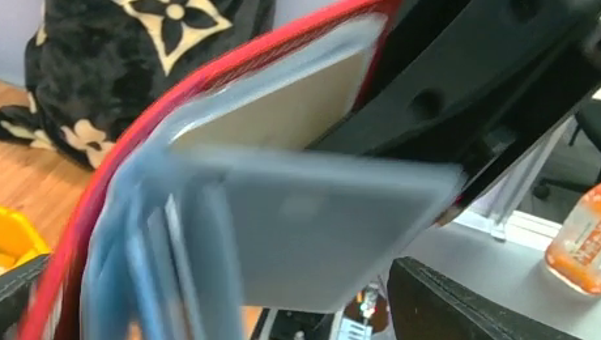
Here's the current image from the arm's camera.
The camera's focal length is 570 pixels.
Q1. Which of the spot at pixel (282, 118) and the spot at pixel (574, 290) is the camera farther from?
A1. the spot at pixel (574, 290)

Q2. Say the depth of the spot at pixel (373, 203). Answer in cm.
A2. 12.0cm

Q3. Not the pixel distance, the real one: how far is the spot at pixel (373, 203) from the spot at pixel (65, 334)? Answer in cm.
A3. 6.6cm

